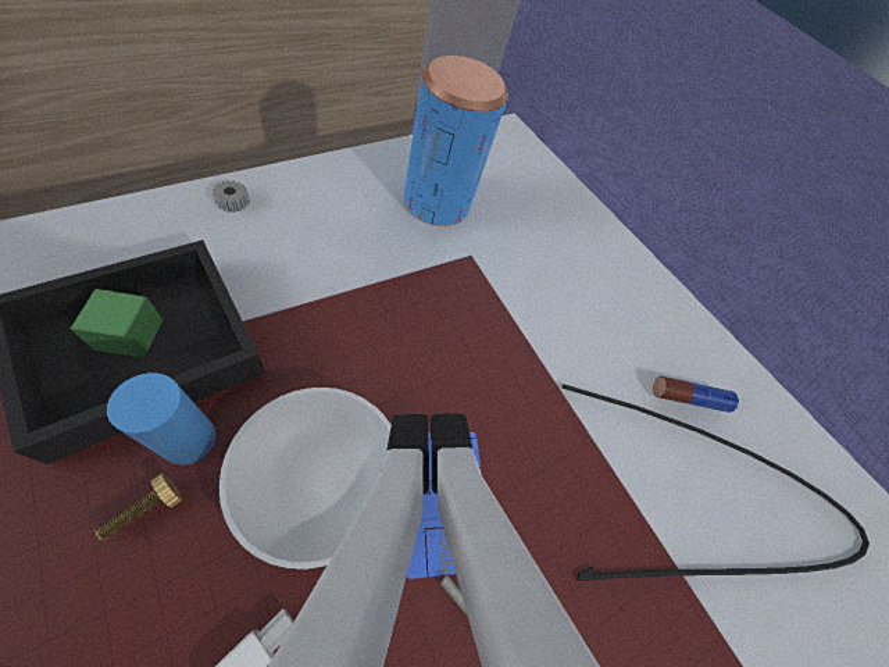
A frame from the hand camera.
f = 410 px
lateral and vertical fingertip move to the block at 118,323	Left 0.187 metres and up 0.000 metres
the bowl at 302,474 left-right offset from the jaws	Left 0.079 metres
claw alignment to the plug at 260,644	Left 0.084 metres and down 0.142 metres
gripper tip distance to the point at 404,405	0.182 metres
the tray at 88,375 left/right of gripper	Left
